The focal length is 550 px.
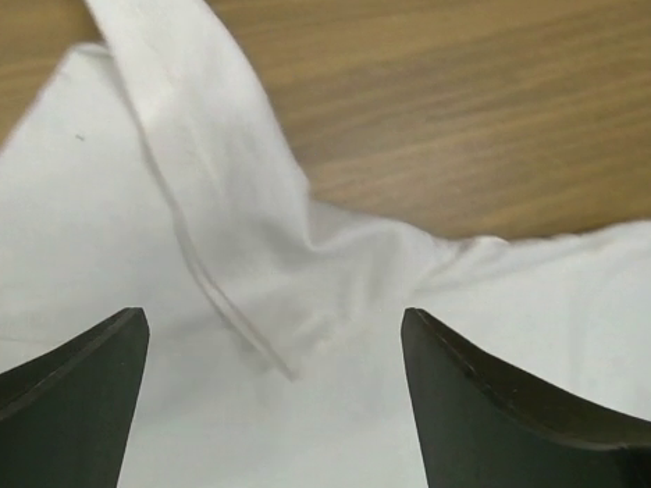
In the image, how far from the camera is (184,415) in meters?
0.219

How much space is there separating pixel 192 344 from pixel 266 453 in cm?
5.7

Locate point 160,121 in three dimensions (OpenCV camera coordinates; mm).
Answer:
(-64, -48, 210)

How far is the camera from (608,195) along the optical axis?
273mm

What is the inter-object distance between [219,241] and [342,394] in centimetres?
8.6

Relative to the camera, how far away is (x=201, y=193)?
217mm

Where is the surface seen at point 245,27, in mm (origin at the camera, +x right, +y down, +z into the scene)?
(-33, -88, 221)

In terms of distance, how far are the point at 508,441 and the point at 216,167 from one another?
167 millimetres

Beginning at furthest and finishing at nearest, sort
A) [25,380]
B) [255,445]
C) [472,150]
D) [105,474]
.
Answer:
[472,150] → [255,445] → [105,474] → [25,380]

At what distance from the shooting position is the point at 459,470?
0.326 feet

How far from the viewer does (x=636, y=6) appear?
274 millimetres

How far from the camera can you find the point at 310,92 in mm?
229

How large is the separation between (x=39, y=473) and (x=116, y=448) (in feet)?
0.121

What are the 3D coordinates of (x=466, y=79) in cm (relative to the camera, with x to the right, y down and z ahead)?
(6.3, -7.4, 24.9)

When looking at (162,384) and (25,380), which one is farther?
(162,384)

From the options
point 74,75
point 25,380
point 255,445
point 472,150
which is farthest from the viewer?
point 472,150

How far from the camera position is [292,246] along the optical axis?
229 mm

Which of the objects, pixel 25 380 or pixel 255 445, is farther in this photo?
pixel 255 445

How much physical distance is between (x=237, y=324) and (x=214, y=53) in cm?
10.9

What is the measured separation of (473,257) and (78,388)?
7.56 inches

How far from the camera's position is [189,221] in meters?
0.217

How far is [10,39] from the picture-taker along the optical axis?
0.644ft

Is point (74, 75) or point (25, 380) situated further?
point (74, 75)
